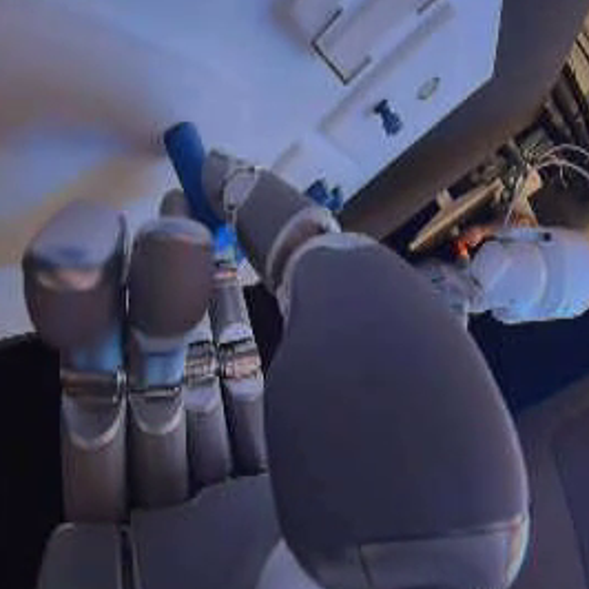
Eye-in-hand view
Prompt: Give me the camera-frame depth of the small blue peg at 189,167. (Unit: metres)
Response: Roughly 0.117 metres.

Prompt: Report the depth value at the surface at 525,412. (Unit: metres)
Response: Roughly 2.146 metres.

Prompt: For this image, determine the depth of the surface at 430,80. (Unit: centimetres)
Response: Roughly 20.2 centimetres.

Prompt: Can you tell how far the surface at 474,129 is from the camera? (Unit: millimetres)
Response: Roughly 374 millimetres.

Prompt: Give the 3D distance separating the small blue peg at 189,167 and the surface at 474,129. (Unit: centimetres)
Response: Roughly 43.3 centimetres.

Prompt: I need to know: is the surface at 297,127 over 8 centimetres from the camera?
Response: Yes.

